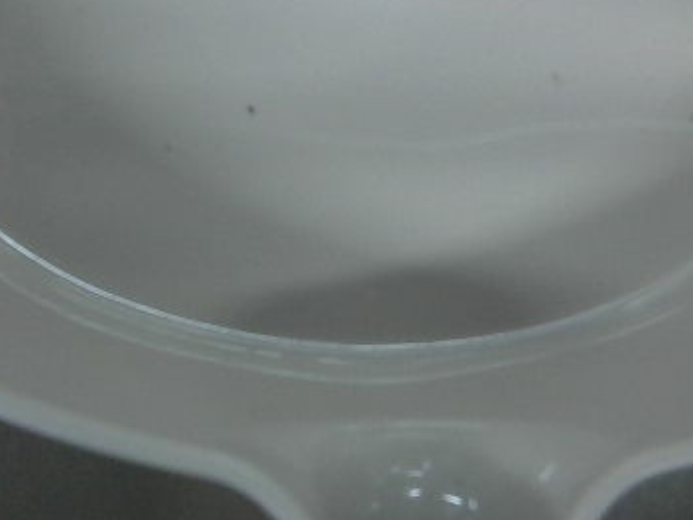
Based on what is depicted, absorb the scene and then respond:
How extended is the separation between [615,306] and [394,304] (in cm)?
4.4

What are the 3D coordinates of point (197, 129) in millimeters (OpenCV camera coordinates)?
(-30, -26, 185)

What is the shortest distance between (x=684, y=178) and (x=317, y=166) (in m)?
0.08

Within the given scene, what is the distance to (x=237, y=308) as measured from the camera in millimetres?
182

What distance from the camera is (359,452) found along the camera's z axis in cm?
13.0

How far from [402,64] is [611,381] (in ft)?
0.25

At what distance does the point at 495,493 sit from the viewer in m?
0.12

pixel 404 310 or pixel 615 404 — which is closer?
pixel 615 404

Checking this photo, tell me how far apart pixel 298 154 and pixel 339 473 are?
79 mm

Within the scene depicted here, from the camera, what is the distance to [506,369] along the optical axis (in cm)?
17.0

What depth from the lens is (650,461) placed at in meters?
0.14

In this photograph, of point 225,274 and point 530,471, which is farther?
point 225,274

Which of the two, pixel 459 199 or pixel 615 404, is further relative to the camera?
pixel 459 199

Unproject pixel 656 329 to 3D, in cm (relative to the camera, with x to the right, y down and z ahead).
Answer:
(5.9, 1.3, 17.6)

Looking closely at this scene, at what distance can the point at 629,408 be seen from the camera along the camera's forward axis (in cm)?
15.2

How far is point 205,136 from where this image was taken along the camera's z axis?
18.5 centimetres

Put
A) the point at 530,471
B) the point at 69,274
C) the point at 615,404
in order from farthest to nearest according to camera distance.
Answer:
the point at 69,274, the point at 615,404, the point at 530,471

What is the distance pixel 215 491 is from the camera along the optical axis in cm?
19.4

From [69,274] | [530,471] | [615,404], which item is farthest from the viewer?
[69,274]

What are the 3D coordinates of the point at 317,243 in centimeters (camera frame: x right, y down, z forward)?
(-0.6, -0.3, 18.5)

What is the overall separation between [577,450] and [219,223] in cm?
8.6

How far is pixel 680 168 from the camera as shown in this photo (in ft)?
0.63

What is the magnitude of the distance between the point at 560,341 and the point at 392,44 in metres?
0.07
